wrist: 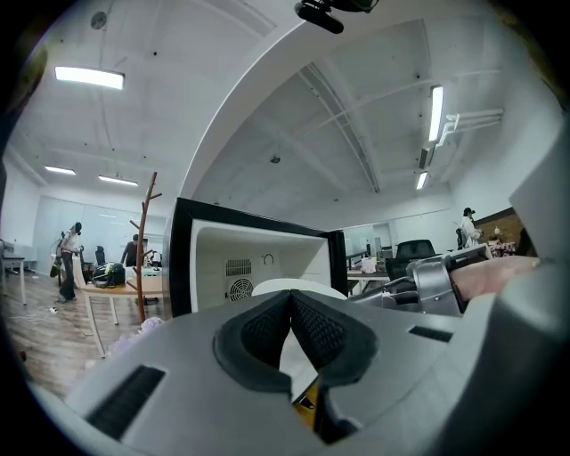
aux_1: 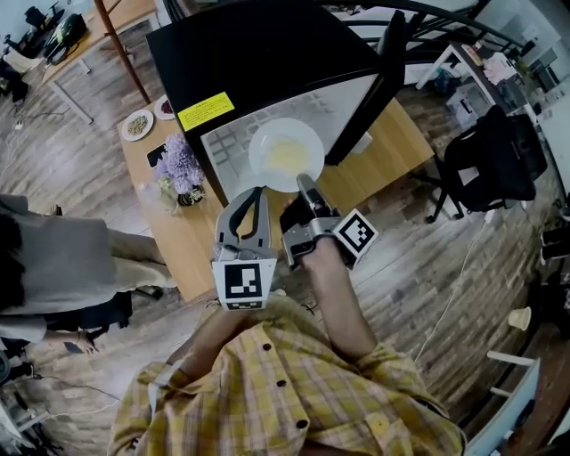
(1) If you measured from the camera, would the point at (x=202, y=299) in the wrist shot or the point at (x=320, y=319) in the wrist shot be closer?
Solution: point at (x=320, y=319) in the wrist shot
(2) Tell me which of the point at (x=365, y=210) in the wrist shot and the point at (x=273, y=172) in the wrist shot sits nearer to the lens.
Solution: point at (x=273, y=172) in the wrist shot
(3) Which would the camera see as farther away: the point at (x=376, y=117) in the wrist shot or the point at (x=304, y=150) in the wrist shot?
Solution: point at (x=304, y=150) in the wrist shot
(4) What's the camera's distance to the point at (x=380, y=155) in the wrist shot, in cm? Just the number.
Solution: 272
